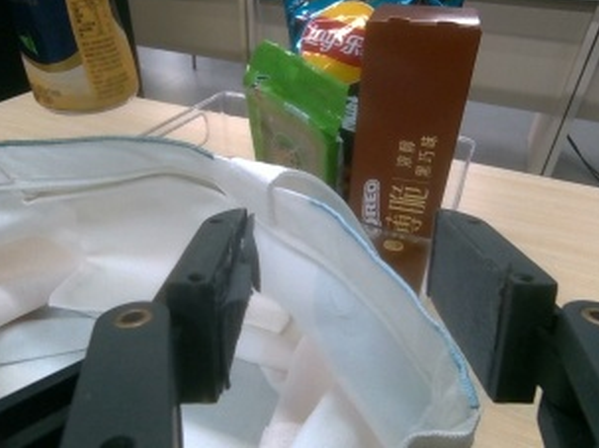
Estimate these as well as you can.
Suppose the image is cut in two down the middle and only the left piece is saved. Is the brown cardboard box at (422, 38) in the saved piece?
No
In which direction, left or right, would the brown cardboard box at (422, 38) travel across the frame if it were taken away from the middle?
Right
